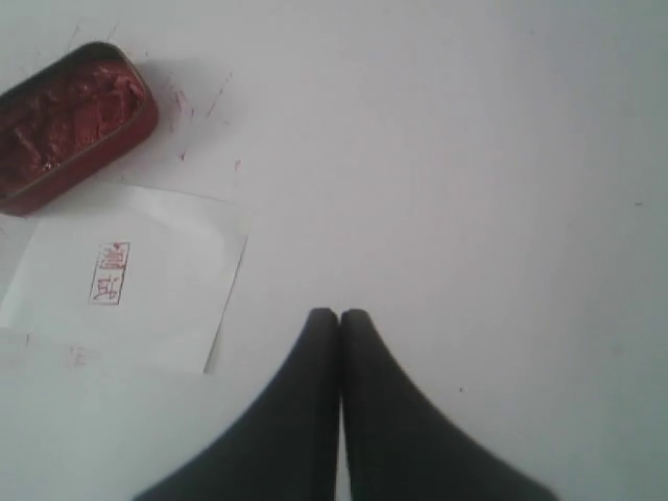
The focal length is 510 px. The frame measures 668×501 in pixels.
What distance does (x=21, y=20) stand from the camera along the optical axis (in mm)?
411

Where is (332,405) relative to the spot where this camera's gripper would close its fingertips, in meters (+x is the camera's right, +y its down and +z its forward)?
(-0.002, -0.003, -0.030)

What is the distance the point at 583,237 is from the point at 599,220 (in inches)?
0.56

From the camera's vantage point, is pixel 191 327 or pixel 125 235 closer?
pixel 191 327

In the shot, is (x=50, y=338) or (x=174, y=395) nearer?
(x=174, y=395)

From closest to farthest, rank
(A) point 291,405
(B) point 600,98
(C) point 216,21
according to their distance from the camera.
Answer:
(A) point 291,405 < (B) point 600,98 < (C) point 216,21

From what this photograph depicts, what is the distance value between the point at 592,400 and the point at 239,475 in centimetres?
25.2

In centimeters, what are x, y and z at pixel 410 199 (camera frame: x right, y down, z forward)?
(4.8, -1.8, 31.5)

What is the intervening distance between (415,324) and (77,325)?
0.656 feet

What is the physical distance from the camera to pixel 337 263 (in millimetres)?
305

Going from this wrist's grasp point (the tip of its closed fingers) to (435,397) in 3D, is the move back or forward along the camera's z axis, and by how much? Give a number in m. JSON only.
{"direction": "forward", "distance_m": 0.151}

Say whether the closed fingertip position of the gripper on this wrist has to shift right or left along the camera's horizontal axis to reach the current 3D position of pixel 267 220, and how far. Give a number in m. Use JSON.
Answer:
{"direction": "left", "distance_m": 0.042}

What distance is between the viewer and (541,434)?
0.847 feet

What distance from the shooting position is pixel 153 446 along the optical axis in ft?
0.92

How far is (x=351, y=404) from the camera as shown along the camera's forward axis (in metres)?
0.08

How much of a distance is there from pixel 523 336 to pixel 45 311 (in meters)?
0.28

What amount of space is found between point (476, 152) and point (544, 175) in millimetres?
42

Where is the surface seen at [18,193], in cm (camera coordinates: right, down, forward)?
(-19.6, -2.3, 32.4)

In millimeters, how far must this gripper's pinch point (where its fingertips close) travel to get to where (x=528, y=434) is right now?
182

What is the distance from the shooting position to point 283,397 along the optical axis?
8.1 centimetres

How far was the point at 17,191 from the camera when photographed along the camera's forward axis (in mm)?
338

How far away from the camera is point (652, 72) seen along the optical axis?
328 mm

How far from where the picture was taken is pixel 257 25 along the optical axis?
15.00 inches

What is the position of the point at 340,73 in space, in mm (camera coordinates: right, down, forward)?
(6, -108, 356)

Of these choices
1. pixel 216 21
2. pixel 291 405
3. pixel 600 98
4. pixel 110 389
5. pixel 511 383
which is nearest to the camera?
pixel 291 405

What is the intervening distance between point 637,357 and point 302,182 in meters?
0.21

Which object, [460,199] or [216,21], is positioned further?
[216,21]
